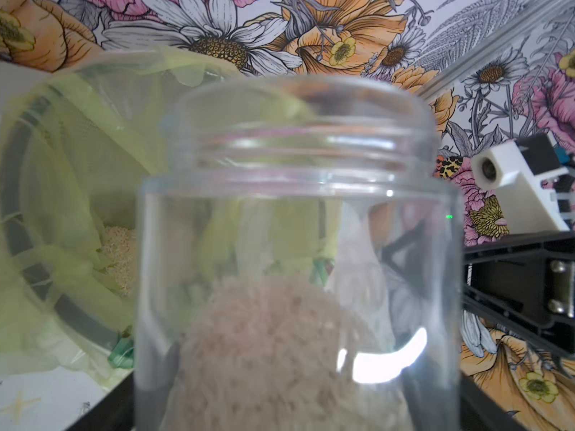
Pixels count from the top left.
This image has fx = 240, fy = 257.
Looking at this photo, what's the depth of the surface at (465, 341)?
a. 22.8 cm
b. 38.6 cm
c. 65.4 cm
c
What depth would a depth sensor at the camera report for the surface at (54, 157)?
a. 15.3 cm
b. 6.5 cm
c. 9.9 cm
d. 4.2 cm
a
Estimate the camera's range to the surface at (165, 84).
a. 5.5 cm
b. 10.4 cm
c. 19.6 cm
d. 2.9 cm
c
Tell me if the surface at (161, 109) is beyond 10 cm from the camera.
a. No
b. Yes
b
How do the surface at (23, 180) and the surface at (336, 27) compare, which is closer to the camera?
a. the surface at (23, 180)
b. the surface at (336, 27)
a
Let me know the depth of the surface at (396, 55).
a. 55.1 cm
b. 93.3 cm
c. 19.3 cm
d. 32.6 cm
a
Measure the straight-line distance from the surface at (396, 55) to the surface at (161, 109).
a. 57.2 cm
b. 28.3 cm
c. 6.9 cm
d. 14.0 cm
a
